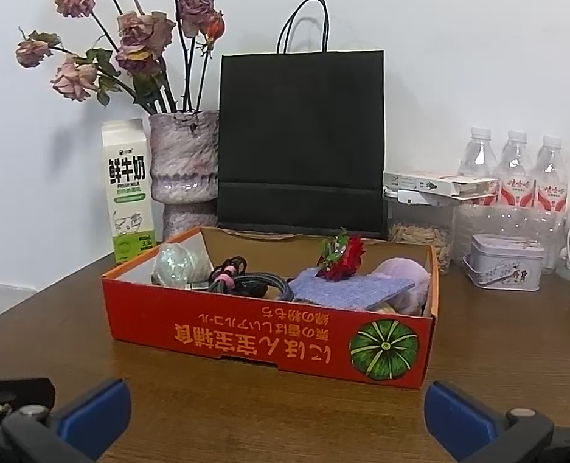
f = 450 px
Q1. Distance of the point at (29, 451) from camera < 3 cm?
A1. no

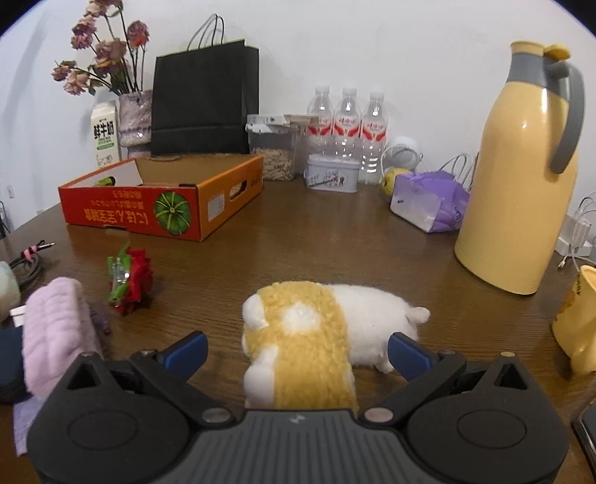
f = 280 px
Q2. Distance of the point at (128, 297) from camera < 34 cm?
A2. yes

